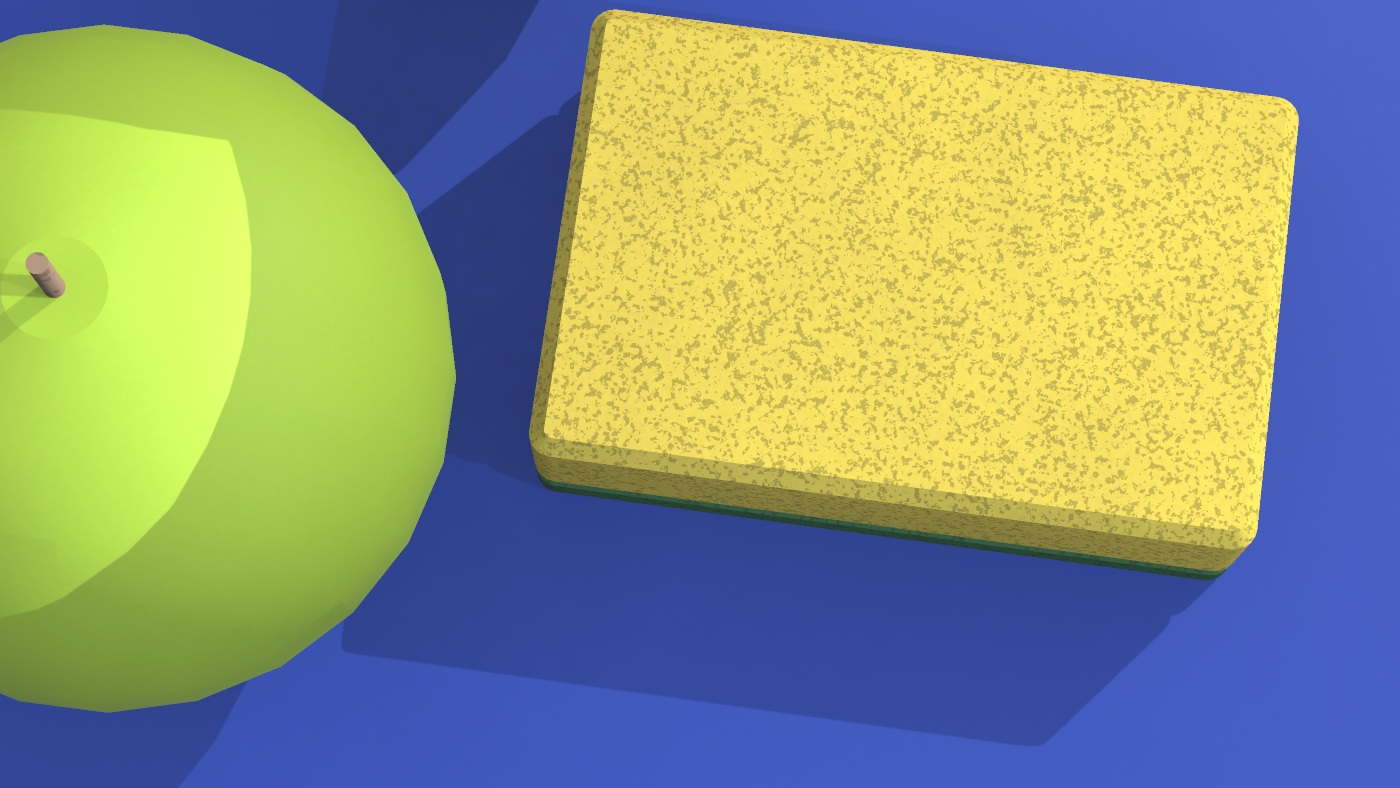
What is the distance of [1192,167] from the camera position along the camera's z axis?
426 mm

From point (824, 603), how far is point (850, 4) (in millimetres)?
85

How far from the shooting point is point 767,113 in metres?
0.428

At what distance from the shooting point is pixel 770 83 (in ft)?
1.406

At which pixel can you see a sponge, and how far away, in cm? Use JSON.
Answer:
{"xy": [916, 295], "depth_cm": 42.2}

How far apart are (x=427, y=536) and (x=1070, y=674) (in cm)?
8.8

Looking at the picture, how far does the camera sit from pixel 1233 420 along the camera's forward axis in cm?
41.9

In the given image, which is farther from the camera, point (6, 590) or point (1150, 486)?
point (1150, 486)

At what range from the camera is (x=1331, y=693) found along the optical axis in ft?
1.432

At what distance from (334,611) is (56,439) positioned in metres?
0.046

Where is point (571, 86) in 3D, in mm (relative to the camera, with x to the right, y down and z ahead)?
(-18, -43, 456)

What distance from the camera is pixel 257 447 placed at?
373 mm

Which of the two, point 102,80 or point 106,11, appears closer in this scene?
point 102,80

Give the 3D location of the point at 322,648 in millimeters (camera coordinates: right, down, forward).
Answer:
(-50, 34, 438)

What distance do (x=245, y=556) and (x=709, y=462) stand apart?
68 millimetres

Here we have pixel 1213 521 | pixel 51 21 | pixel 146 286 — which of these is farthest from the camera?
pixel 51 21

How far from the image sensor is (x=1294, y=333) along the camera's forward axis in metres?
0.448

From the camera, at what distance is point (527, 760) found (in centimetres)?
43.4
